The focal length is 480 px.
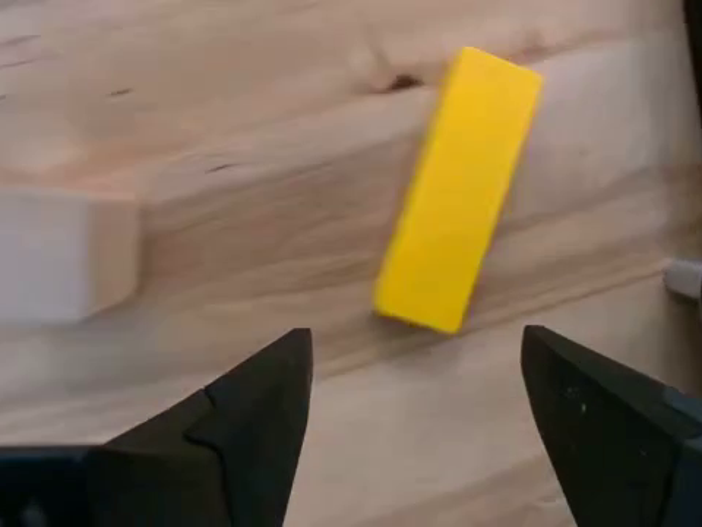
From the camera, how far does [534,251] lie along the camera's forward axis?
0.482 ft

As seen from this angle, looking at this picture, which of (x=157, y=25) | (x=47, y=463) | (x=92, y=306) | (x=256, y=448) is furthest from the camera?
(x=157, y=25)

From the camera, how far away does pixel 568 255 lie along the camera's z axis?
0.15 meters

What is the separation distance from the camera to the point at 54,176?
0.14 meters

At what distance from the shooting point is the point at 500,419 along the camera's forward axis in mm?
153

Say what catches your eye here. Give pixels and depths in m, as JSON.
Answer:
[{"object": "yellow bar", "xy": [459, 188], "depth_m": 0.129}, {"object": "plain wooden cube", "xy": [40, 255], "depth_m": 0.109}]

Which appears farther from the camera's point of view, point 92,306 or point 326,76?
point 326,76

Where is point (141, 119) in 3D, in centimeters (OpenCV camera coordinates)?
(-6.0, -4.1, 13.9)

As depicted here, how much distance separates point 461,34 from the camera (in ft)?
0.46

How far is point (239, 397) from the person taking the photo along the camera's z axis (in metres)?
0.07

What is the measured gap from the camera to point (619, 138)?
143mm

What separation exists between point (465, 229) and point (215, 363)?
0.281 ft

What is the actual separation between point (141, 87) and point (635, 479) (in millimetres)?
148

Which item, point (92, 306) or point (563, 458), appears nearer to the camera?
point (563, 458)

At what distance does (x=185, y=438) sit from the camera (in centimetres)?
6.1

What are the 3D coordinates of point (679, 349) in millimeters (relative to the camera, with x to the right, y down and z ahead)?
(110, 29, 152)

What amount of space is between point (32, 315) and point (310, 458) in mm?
89

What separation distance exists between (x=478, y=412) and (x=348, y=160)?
9.0 cm
